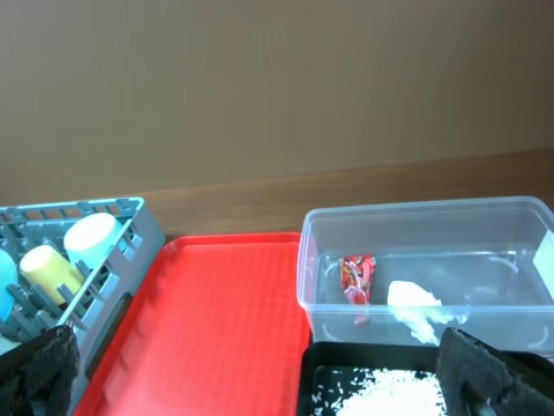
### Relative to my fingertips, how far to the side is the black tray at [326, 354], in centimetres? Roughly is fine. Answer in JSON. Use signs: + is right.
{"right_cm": 8}

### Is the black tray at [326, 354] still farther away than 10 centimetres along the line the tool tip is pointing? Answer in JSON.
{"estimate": true}

